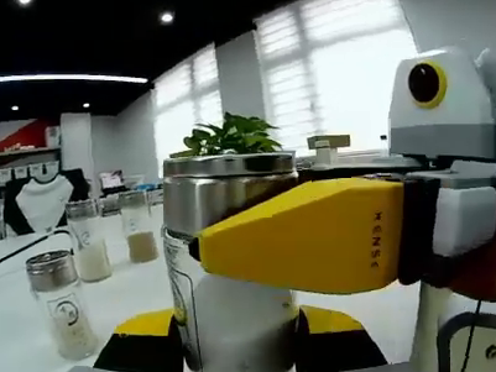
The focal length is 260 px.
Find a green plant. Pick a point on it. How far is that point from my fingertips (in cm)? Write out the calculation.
Where the fingertips would meet: pixel (235, 295), depth ≈ 12.4 cm
Green plant: pixel (241, 135), depth ≈ 100.1 cm
Forward = object depth - fingertip depth = 100.1 - 12.4 = 87.7 cm
Right of the fingertips ≈ 0.7 cm
Down from the fingertips ≈ -28.5 cm
Straight-line distance = sqrt(forward^2 + right^2 + down^2) = sqrt(87.7^2 + 0.7^2 + (-28.5)^2) = 92.2 cm
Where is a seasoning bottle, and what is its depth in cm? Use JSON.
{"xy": [55, 283], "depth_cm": 15.2}
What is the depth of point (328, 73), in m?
2.218
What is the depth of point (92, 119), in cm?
469.9
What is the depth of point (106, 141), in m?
4.918
